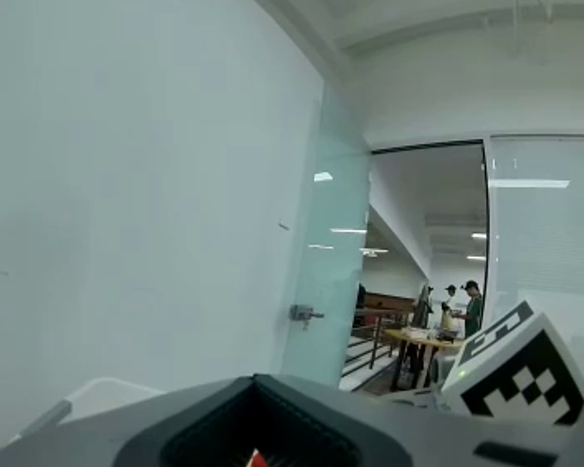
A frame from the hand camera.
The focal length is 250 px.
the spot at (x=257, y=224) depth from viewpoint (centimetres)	110
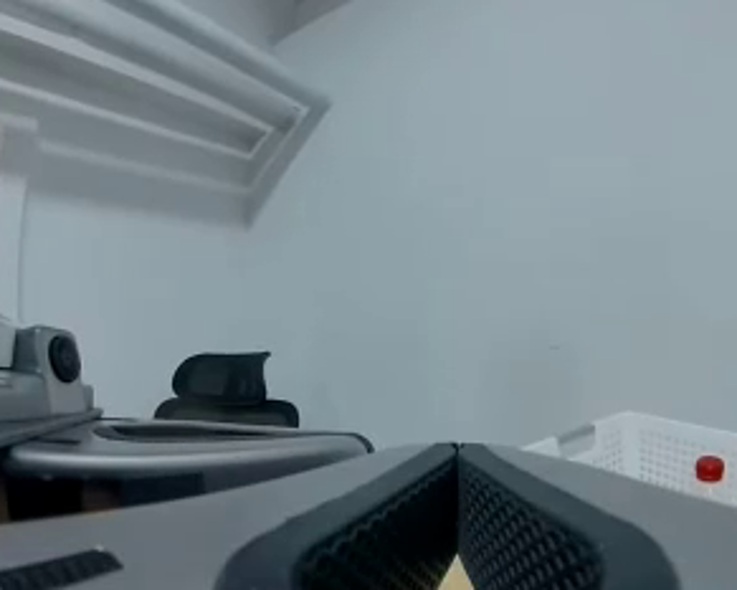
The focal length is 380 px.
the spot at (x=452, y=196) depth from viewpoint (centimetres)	116
